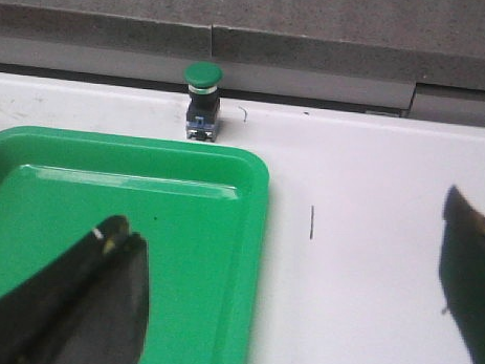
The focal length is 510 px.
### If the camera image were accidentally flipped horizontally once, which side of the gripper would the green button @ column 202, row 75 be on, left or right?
right

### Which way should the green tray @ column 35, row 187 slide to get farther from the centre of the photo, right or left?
left

